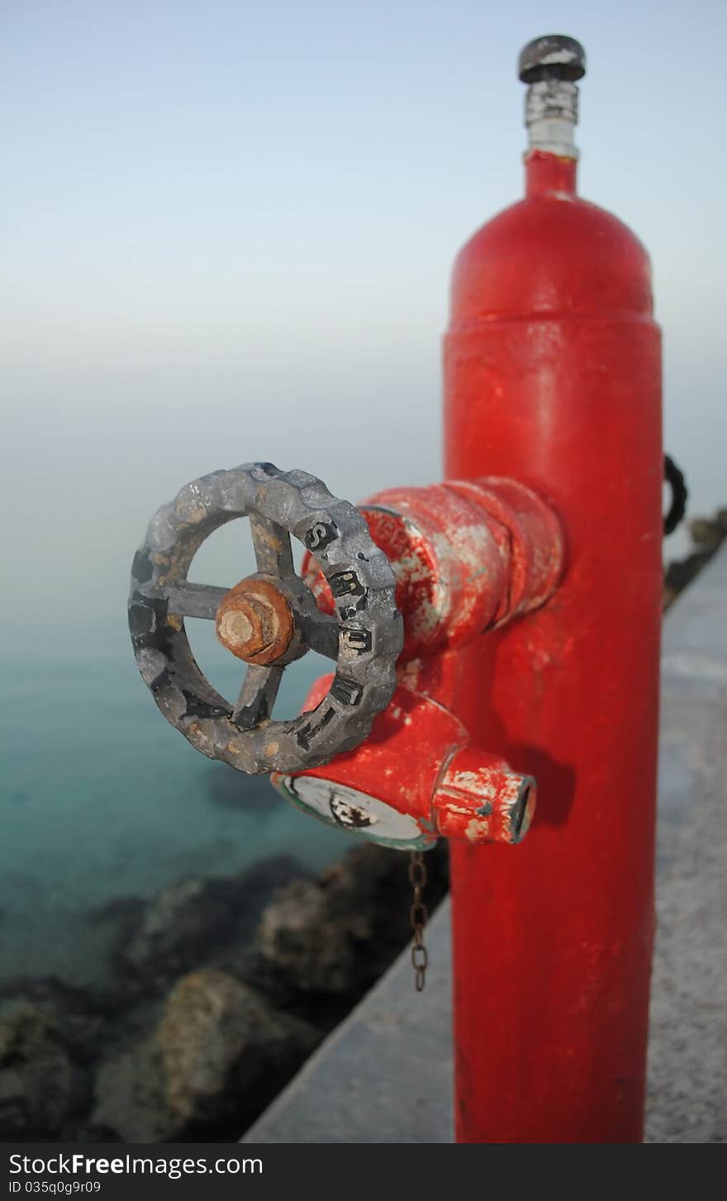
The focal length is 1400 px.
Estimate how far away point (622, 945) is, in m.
0.913
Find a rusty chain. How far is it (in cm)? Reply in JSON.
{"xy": [418, 918], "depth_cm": 93.7}
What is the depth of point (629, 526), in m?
0.861
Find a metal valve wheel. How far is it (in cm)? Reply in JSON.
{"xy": [266, 619], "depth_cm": 63.7}
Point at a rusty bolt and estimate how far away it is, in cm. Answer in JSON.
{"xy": [255, 621], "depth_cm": 63.6}
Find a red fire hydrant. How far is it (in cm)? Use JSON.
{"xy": [483, 650], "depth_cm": 86.3}
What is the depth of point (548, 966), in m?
0.904
